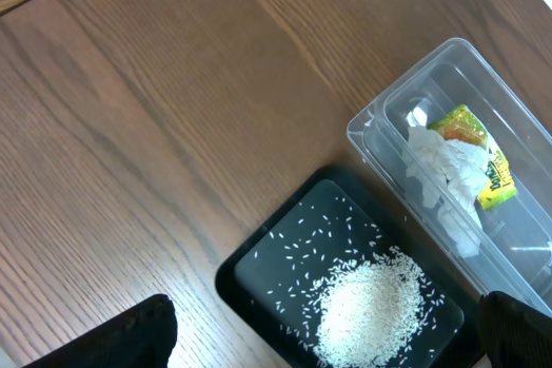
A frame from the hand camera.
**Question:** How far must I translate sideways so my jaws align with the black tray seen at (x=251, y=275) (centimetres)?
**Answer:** Roughly 8.3 centimetres to the left.

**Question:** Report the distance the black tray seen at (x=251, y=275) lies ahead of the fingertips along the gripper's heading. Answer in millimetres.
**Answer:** 237 millimetres.

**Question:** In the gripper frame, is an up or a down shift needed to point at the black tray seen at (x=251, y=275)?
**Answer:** It's down in the gripper's frame.

